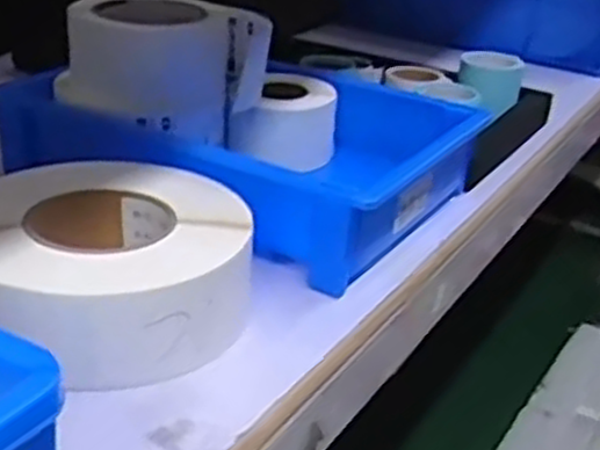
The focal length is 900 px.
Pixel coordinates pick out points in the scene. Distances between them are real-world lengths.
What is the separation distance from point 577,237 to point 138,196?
1.34 m

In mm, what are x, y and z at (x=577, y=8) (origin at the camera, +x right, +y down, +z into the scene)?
(308, -241, 1009)

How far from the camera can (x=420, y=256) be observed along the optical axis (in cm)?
59.3

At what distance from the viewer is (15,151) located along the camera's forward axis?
64.4 cm

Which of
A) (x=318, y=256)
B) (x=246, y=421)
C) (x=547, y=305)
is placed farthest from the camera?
(x=547, y=305)

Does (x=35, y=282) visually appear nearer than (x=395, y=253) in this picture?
Yes

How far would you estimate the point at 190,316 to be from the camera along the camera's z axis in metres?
0.45

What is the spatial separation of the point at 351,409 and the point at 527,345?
760mm

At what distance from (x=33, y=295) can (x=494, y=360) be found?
845mm

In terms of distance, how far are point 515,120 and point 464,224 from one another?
0.846ft

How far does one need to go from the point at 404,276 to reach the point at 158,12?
10.97 inches

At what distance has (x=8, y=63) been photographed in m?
0.91

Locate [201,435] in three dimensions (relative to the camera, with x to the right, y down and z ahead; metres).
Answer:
(-0.046, 0.098, 0.415)

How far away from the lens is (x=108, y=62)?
620 mm

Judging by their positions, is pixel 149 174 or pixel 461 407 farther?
pixel 461 407

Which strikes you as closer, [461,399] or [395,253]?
[395,253]

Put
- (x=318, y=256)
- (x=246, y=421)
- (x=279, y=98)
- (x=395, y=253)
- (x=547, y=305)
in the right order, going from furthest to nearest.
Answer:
(x=547, y=305)
(x=279, y=98)
(x=395, y=253)
(x=318, y=256)
(x=246, y=421)

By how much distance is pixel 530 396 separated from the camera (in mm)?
1171

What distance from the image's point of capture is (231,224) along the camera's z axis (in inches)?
20.02

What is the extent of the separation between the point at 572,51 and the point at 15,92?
2.217ft

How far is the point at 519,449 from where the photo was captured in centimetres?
108.1

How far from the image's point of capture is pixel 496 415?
110.9cm

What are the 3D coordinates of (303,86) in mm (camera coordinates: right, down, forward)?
(3, -108, 699)
